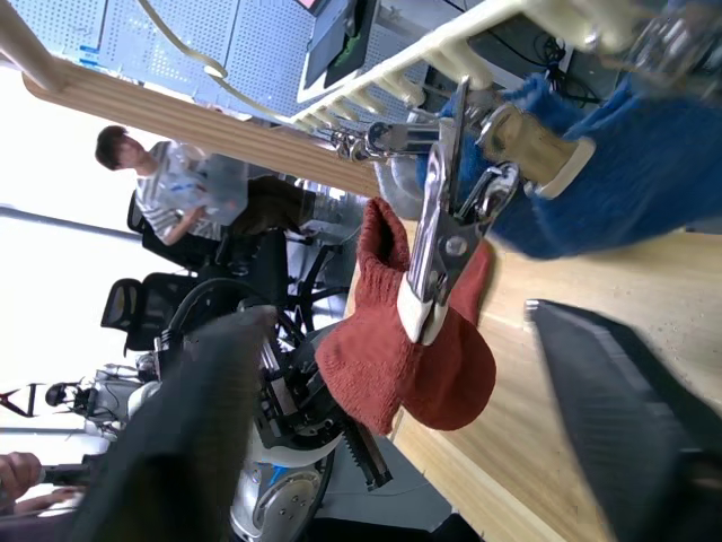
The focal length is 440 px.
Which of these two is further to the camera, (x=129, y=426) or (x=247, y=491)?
(x=247, y=491)

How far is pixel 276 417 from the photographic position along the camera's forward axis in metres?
0.232

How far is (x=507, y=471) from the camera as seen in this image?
39.9 cm

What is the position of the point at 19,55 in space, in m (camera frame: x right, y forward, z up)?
(-0.279, 0.351, 0.175)

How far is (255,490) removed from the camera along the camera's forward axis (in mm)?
296

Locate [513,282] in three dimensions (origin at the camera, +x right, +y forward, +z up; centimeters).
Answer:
(15.1, 44.6, -1.2)

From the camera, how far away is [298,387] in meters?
0.242

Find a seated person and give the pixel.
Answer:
[169, 180]

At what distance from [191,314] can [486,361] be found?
17.7 cm

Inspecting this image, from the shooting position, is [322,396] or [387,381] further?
[322,396]

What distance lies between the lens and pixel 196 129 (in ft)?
1.670

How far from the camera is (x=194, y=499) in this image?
0.064 m

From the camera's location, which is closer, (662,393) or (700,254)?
(662,393)

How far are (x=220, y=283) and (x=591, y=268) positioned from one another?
303 millimetres

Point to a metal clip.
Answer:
[436, 272]

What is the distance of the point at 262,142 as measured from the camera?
0.539 meters

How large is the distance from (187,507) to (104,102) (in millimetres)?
517

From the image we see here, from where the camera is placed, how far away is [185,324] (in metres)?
0.262

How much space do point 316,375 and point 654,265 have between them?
270 mm
